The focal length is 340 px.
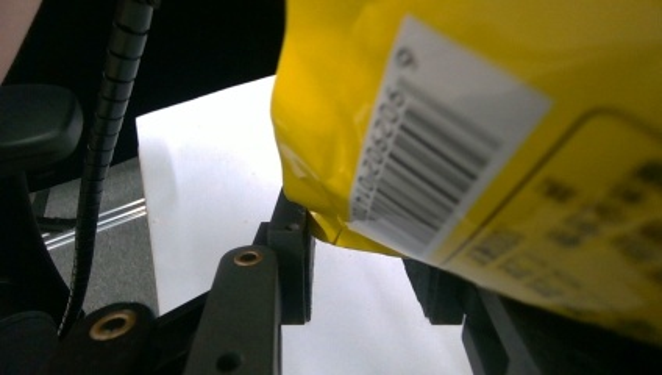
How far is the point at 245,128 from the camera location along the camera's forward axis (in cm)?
32.4

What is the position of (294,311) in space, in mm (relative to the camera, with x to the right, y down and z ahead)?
(-9, 30, 83)

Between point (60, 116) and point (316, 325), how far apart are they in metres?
0.21

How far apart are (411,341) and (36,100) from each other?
0.28 metres

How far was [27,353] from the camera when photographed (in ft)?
0.69

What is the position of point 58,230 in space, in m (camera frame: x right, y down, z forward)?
(-0.867, 0.138, 1.073)

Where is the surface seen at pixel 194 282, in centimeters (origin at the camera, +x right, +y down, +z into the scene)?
(-8.9, 6.2, 22.1)

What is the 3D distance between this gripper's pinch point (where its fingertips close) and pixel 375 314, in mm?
110

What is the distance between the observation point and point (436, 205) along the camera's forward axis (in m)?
0.06

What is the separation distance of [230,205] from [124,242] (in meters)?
0.97

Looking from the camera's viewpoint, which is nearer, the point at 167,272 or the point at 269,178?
the point at 167,272

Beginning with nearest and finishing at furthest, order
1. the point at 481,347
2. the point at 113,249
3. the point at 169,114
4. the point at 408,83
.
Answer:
the point at 408,83 → the point at 481,347 → the point at 169,114 → the point at 113,249

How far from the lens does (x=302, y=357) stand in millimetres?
185

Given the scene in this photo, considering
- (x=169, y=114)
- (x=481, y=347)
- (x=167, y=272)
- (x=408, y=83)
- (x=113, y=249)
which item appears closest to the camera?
(x=408, y=83)

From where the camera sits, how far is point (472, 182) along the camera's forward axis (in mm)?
49

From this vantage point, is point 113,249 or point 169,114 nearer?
point 169,114

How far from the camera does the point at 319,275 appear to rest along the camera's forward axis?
0.713 feet

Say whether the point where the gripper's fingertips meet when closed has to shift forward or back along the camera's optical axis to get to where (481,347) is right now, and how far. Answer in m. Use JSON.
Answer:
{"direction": "back", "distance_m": 0.040}

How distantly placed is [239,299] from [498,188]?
0.154 ft

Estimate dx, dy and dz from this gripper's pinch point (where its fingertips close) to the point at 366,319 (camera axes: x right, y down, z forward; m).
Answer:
(0.012, 0.070, 0.084)

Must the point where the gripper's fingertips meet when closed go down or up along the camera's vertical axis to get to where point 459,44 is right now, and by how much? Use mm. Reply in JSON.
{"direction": "up", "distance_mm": 24}

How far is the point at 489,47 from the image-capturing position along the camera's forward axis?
0.04m

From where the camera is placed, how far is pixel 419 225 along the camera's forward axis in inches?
2.43

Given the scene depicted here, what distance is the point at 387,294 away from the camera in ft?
0.67

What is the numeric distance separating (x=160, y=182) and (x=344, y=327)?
0.651ft

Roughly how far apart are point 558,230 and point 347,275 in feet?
0.58
